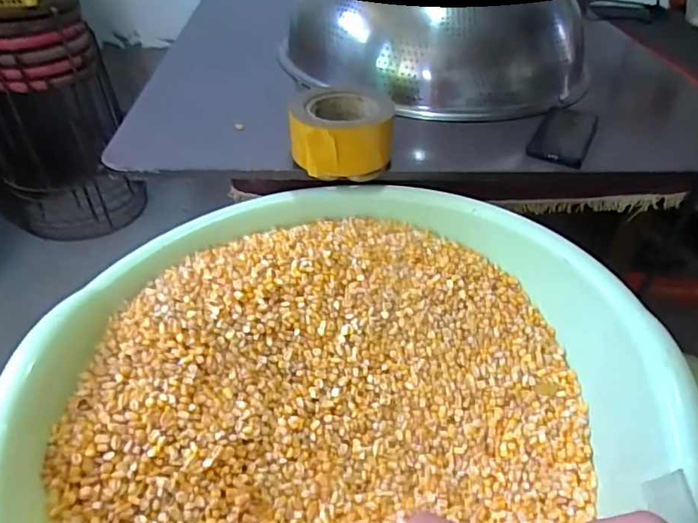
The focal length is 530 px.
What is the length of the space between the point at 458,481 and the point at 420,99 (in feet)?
1.99

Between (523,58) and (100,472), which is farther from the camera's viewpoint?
(523,58)

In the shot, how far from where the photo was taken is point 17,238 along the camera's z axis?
153.7 centimetres

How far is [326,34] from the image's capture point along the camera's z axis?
0.84m

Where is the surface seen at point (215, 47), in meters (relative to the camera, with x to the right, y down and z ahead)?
(-0.231, -0.375, 0.950)

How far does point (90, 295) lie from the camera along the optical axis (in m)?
0.55

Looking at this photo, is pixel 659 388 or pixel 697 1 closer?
pixel 659 388

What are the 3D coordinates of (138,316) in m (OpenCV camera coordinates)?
(-0.209, 0.056, 0.548)

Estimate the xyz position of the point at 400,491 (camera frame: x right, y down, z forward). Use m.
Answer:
(0.053, 0.233, 0.526)

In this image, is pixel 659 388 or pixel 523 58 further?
pixel 523 58

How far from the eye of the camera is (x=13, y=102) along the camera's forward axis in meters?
1.30

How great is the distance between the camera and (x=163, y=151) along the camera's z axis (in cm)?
68.4

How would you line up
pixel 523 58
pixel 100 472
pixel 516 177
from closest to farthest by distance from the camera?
pixel 100 472 → pixel 516 177 → pixel 523 58

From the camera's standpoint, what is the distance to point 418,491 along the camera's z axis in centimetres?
52.8

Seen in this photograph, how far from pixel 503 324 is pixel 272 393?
0.884ft

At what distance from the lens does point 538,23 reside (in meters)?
0.85

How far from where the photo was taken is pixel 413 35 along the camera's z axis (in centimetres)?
89.0

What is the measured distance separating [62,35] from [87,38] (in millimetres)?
99

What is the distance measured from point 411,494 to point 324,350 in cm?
17.3

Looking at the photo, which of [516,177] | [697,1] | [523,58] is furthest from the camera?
[697,1]

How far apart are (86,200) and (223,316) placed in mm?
1152

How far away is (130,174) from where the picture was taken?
65.2 centimetres

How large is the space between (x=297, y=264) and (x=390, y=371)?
0.16 meters
